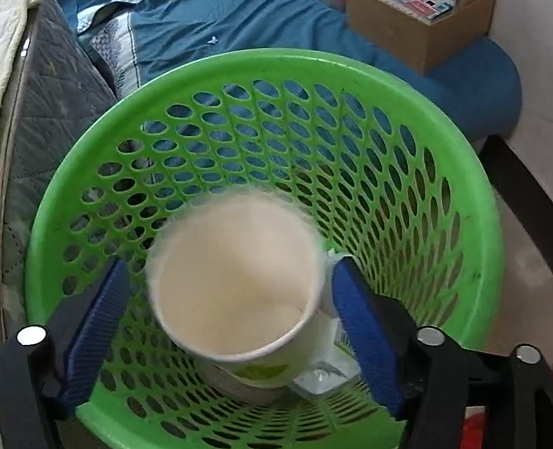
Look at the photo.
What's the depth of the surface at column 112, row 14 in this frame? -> The camera is 87.0 cm from the surface at column 112, row 14.
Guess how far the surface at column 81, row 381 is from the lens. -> Its depth is about 7.0 cm.
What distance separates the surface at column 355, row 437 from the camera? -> Roughly 13.3 cm.
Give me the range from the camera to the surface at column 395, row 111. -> It's roughly 21.8 cm from the lens.
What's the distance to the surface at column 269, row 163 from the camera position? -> The surface at column 269, row 163 sits about 32.7 cm away.
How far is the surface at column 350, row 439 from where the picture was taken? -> The camera is 13.3 cm from the surface at column 350, row 439.
